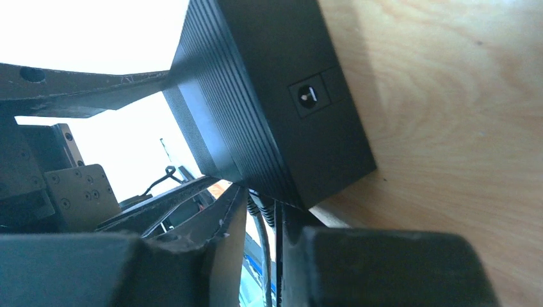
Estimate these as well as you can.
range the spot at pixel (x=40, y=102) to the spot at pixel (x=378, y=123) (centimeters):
15
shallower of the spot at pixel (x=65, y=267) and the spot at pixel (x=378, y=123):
spot at pixel (x=65, y=267)
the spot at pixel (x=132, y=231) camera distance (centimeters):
15
